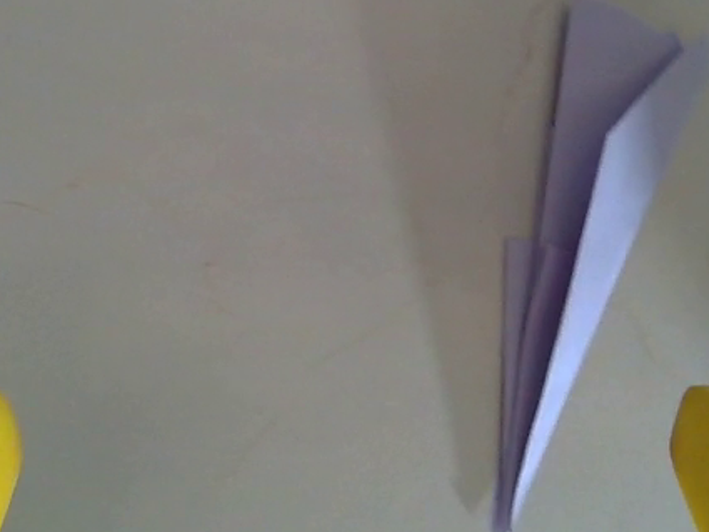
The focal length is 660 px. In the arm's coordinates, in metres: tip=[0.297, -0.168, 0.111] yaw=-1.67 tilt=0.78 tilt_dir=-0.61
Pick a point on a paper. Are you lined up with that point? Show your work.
Paper: pixel (629, 84)
Going straight down, the gripper lands at: (190, 375)
Offset right in the image ~ 0.175 m
Offset up in the image ~ 0.107 m
Image right, in the arm's axes = (cos(yaw), sin(yaw)) = (cos(-1.67), sin(-1.67)) = (-0.099, -0.995)
Image up, in the arm's axes = (-sin(yaw), cos(yaw)) = (0.995, -0.099)
Move = offset right * image right + offset up * image up = 0.175 * (-0.099, -0.995) + 0.107 * (0.995, -0.099) = (0.089, -0.185) m
New position = tip + move = (0.297, -0.168) + (0.089, -0.185) = (0.386, -0.353) m
Distance to move = sqrt(0.089**2 + (-0.185)**2) = 0.205 m
Lined up (within 0.02 m)? 0.205 >= 0.02, so no
